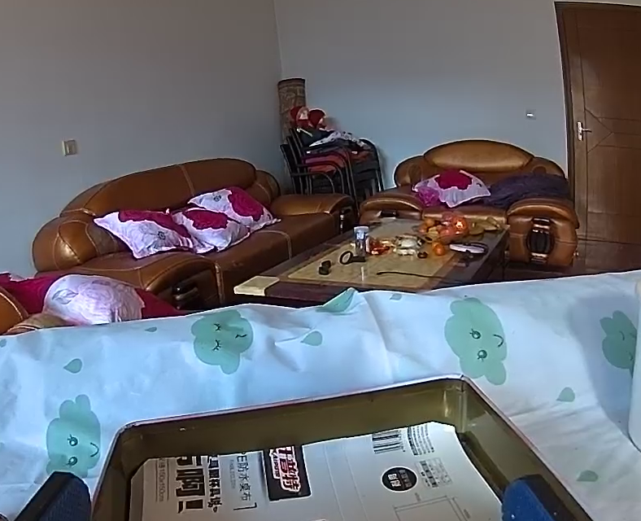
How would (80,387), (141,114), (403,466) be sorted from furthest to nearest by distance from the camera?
1. (141,114)
2. (80,387)
3. (403,466)

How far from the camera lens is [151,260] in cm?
222.0

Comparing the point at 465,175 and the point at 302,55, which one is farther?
the point at 302,55

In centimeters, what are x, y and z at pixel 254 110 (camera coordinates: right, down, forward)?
(-57.6, -135.9, 433.4)

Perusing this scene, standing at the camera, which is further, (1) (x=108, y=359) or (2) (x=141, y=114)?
(2) (x=141, y=114)

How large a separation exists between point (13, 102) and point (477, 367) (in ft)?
9.328

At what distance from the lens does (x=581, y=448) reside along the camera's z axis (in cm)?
26.2

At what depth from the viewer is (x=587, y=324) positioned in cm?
33.9

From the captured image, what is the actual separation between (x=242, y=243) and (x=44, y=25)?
1836mm

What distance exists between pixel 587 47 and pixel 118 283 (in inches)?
162.01

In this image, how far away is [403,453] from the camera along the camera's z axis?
0.276m

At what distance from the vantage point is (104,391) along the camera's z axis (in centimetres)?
31.3

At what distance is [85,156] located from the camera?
109.65 inches

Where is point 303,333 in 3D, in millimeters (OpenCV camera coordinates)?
(-11, 50, 344)

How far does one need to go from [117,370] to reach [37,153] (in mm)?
2700

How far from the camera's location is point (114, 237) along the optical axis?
2.426 m

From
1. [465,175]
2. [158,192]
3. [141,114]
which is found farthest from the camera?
[465,175]

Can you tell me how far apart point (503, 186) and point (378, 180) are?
1280mm

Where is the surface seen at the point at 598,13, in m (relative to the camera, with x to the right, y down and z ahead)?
(2.387, -2.221, 3.466)

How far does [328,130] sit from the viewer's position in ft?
14.931

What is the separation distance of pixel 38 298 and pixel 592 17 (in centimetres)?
446.9

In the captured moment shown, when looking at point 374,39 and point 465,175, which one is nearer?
point 465,175

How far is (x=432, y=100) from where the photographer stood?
167.00 inches
